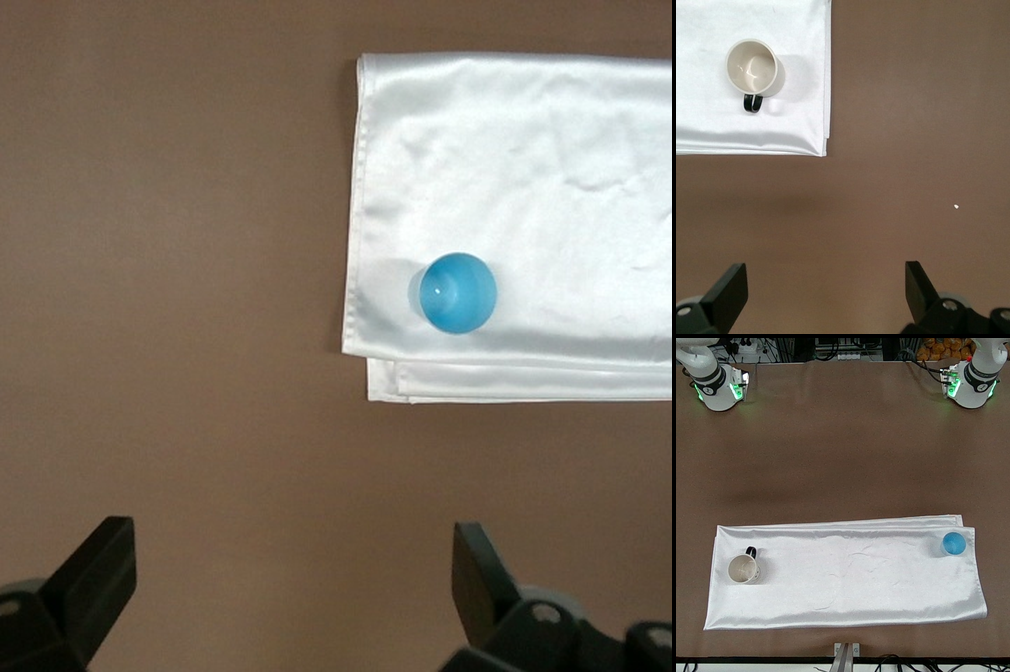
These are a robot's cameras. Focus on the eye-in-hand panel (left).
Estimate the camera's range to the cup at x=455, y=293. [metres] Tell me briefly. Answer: Relative to the camera, the cup at x=455, y=293 sits at a depth of 0.511 m.
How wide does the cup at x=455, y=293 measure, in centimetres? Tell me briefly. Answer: To fit around the cup at x=455, y=293, the fingers should spread 7.5 cm.
